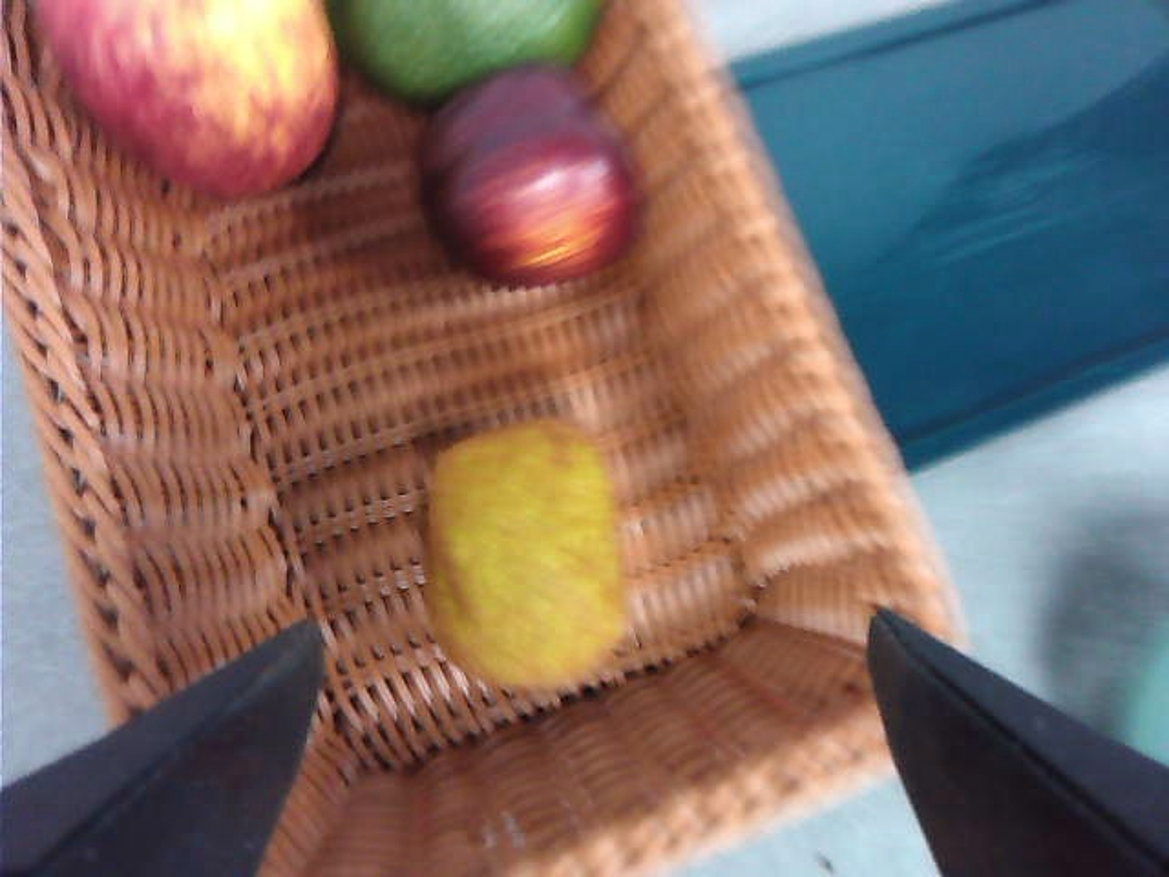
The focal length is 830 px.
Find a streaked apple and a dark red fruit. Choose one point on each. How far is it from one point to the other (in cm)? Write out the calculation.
Streaked apple: pixel (181, 84), depth ≈ 21.2 cm
Dark red fruit: pixel (530, 192), depth ≈ 22.6 cm
Gap across the image ≈ 9.0 cm
Depth gap = 22.6 − 21.2 = 1.4 cm
Total distance = √(gap across the image² + depth gap²) = √(9.0² + 1.4²) = 9.1 cm
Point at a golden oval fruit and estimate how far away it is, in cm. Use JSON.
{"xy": [526, 552], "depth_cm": 20.5}
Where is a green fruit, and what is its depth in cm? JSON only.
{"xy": [459, 35], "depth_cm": 24.0}
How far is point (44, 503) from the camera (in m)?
0.25
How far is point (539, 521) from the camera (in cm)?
20.7
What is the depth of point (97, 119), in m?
0.23
